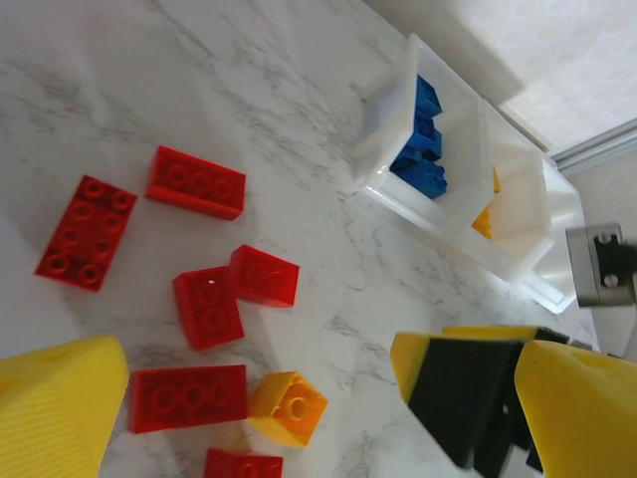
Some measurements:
1. More than 100 millimetres between the camera and the yellow lego located at column 289, row 406?
Yes
2. Need depth of the spot at column 123, row 177 from the camera. (Unit: millimetres)
Around 257 millimetres
3. Between the yellow lego located at column 289, row 406 and the spot at column 123, row 177, what's the distance (millimetres)?
Around 181 millimetres
